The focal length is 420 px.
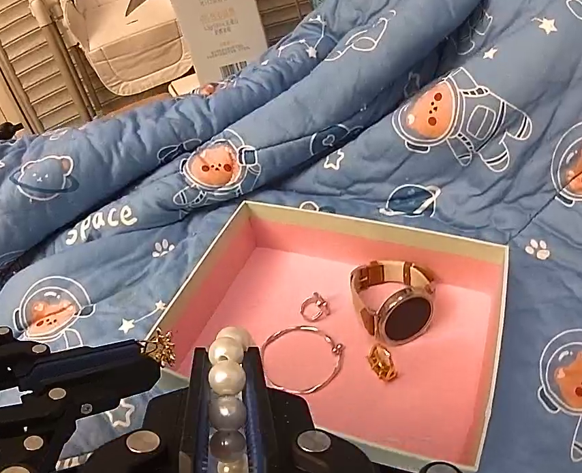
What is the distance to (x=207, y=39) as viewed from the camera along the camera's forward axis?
551 millimetres

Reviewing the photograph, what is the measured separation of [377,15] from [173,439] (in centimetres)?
42.8

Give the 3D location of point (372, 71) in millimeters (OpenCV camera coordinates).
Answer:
(72, -139, 332)

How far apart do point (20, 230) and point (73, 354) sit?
0.765ft

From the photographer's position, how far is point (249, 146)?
1.190ft

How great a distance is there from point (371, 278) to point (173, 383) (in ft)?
0.511

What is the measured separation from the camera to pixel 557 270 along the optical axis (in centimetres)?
27.9

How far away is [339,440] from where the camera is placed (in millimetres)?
81

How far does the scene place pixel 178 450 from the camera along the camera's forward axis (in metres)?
0.076

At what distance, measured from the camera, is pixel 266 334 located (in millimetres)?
286

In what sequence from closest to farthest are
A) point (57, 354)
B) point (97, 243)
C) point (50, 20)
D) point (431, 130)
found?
point (57, 354) → point (431, 130) → point (97, 243) → point (50, 20)

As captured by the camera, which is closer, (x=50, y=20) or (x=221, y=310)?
(x=221, y=310)

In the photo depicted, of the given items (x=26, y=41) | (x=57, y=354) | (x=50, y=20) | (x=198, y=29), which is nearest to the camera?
(x=57, y=354)

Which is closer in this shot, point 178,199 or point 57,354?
point 57,354

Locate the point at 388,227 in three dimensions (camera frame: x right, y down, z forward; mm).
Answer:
(66, -6, 281)

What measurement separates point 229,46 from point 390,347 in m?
0.480

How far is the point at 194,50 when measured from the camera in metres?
0.558

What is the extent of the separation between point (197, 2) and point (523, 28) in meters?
0.429

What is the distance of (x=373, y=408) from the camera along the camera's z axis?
0.776 ft

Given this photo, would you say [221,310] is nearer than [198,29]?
Yes

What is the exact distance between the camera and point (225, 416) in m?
0.104

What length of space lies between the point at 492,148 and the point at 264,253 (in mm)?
207

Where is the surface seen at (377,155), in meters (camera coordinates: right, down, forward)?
(0.075, -0.069, 0.352)
